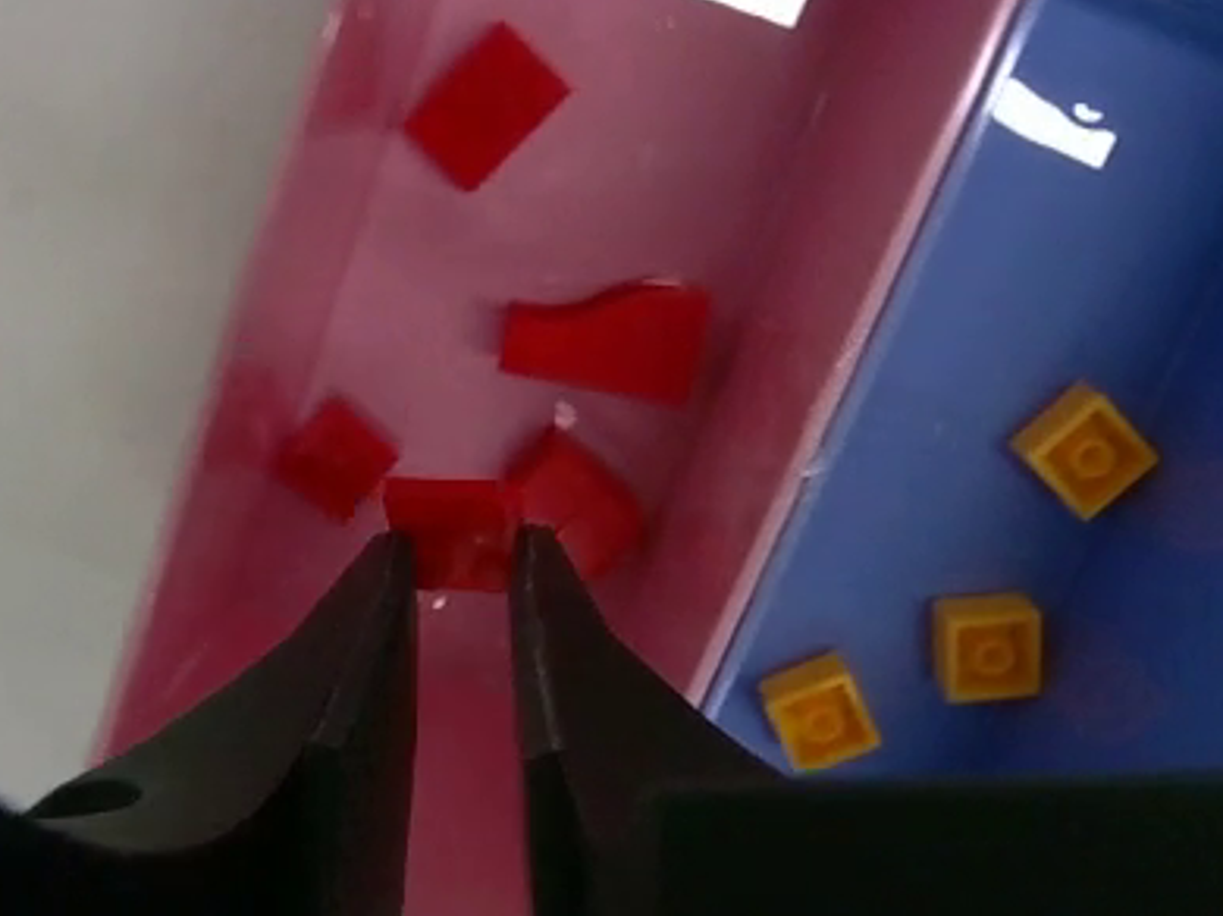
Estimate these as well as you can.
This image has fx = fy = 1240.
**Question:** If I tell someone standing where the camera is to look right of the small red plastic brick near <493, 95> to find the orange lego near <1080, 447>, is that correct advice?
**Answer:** yes

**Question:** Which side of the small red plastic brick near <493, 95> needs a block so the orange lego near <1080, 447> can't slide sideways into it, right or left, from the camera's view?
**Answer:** right

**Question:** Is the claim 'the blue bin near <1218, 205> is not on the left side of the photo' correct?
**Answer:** yes

